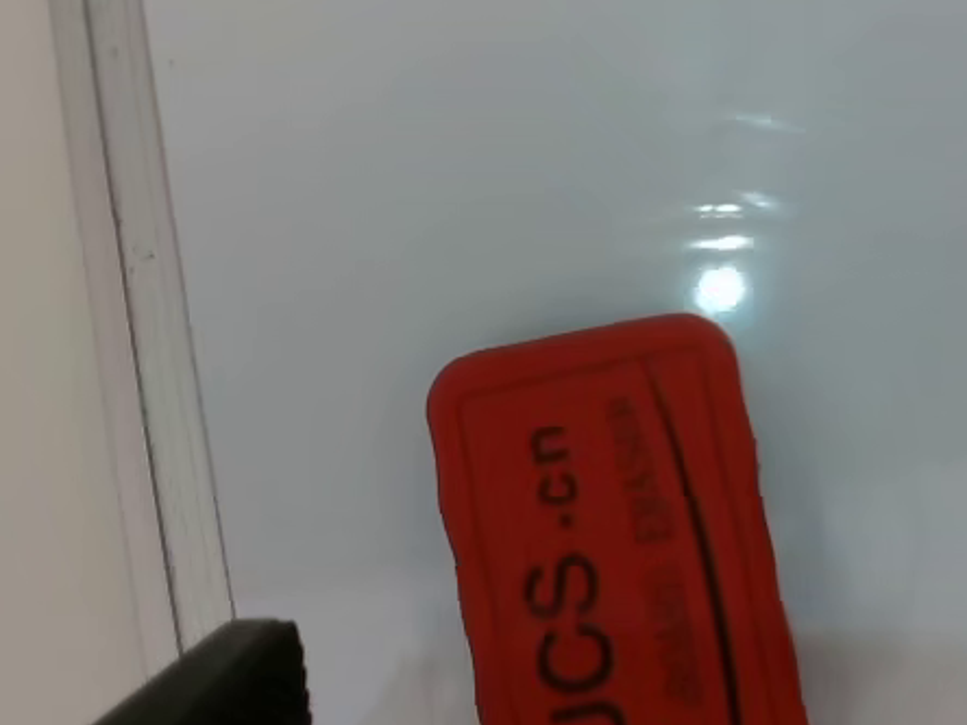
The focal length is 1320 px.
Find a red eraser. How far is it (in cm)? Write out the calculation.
Location: (637, 682)
Edges: (467, 629), (774, 574)
Span in pixels = sqrt((774 - 467)^2 + (629 - 574)^2) = 312 px
True span ≈ 5.3 cm
Depth = focal length * true span / span in pixels = 1320 * 5.3 / 312 = 22.4 cm
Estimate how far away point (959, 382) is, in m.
0.249
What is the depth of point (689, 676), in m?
0.226
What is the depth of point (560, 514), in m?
0.227
